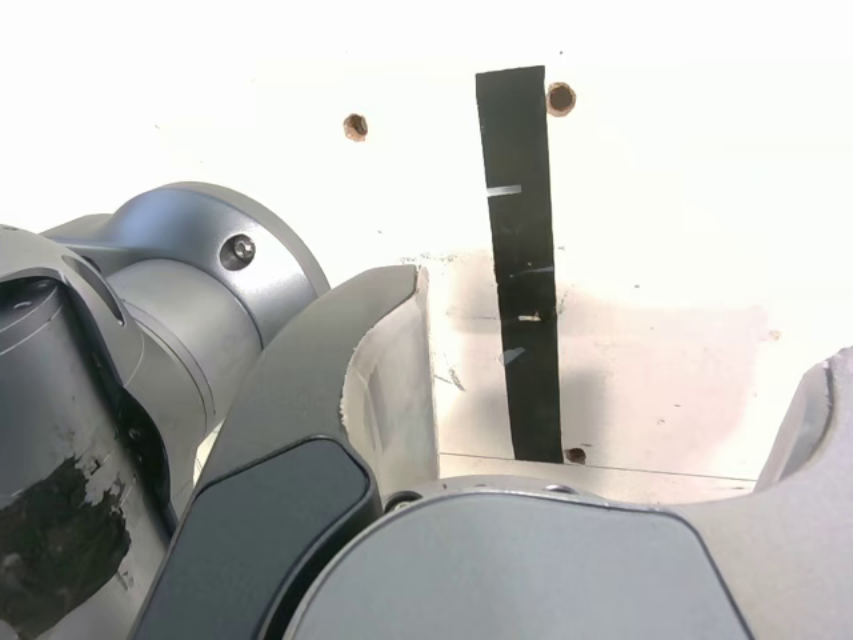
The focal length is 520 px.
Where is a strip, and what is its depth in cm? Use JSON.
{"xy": [511, 96], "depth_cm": 15.4}
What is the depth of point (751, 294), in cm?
16.2
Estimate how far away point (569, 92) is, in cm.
14.9
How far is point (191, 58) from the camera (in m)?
0.174
